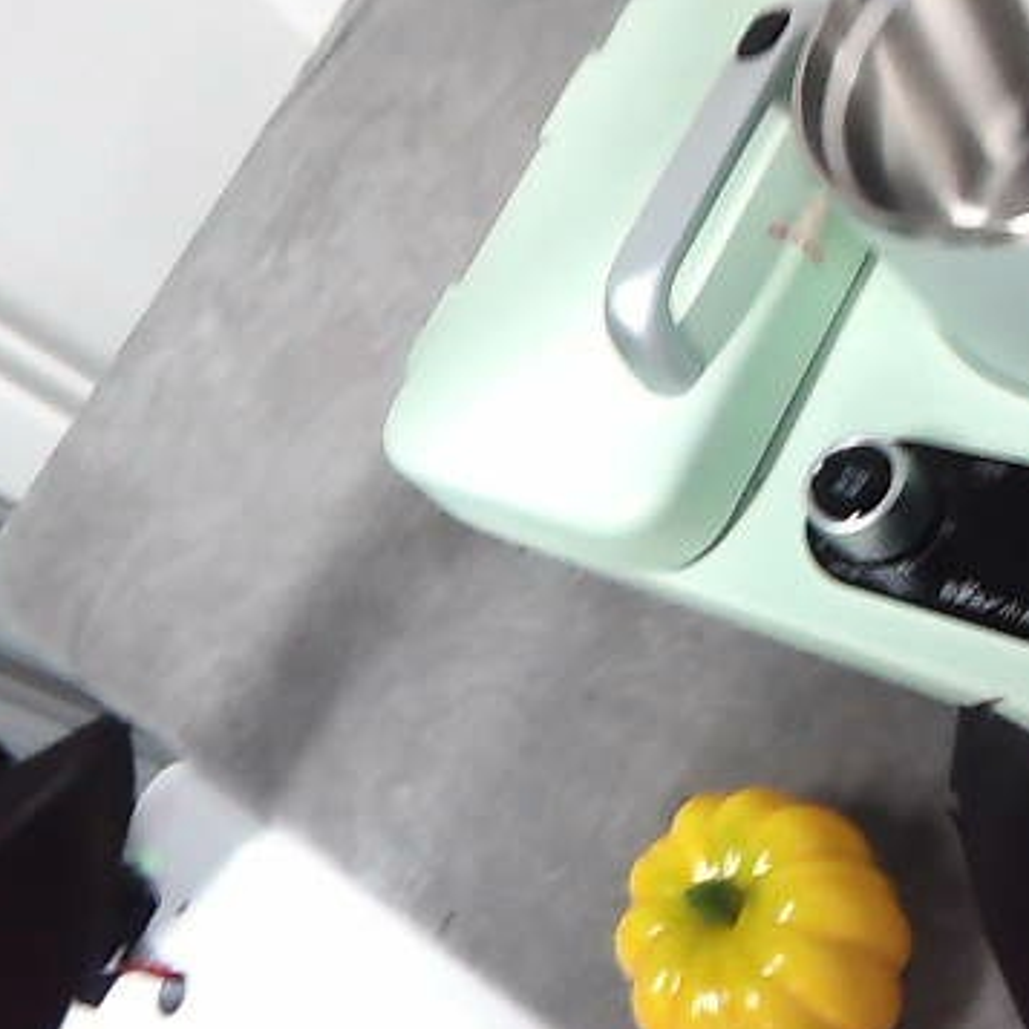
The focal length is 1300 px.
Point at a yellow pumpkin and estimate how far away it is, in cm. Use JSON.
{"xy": [765, 929], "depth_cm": 34.8}
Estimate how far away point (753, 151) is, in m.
0.420
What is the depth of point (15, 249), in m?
1.479
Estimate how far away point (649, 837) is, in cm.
45.0
